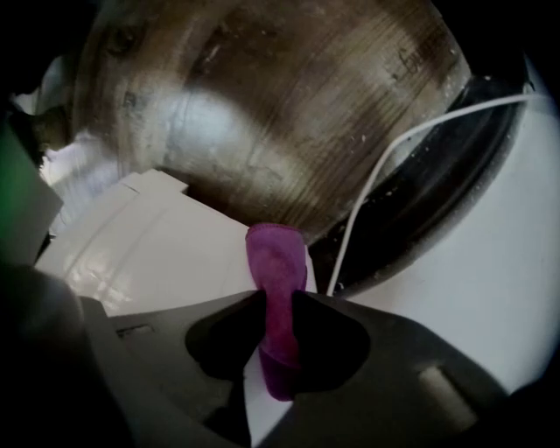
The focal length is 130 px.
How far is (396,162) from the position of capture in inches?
4.78

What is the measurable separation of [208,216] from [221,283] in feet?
0.248

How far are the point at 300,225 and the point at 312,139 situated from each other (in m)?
0.112

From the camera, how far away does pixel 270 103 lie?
0.097 metres

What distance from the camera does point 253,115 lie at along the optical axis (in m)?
0.103

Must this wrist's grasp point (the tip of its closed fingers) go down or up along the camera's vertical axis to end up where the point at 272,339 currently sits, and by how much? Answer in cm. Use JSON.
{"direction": "down", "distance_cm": 4.0}

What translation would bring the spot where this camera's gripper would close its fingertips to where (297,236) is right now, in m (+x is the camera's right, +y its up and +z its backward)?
(0.022, 0.041, -0.010)

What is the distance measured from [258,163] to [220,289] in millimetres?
128

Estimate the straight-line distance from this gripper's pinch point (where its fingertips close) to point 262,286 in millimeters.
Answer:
10

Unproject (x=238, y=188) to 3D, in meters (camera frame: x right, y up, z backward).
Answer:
(-0.050, 0.042, -0.153)

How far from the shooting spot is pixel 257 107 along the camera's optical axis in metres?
0.098

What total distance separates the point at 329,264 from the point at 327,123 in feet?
0.536

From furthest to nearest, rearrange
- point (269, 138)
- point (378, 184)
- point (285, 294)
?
point (378, 184), point (269, 138), point (285, 294)

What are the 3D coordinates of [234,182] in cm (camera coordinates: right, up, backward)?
(-5.3, 4.8, -14.7)

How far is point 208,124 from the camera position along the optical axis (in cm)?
10.6

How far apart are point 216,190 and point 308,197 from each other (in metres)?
0.115

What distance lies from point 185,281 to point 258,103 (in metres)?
0.165

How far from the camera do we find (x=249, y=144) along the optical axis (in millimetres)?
122

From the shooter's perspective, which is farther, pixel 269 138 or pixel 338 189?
pixel 338 189

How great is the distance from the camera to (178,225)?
0.109 m

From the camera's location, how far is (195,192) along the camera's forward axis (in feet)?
0.507

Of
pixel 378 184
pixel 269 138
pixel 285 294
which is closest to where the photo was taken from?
pixel 285 294

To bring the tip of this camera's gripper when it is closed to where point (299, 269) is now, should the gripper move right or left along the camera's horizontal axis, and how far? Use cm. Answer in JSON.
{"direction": "right", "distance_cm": 2.4}

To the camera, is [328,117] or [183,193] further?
[183,193]

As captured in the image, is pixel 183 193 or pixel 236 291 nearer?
pixel 236 291

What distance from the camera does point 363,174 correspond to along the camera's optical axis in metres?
0.137

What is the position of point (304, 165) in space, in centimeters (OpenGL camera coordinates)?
(2.7, 6.2, -13.5)
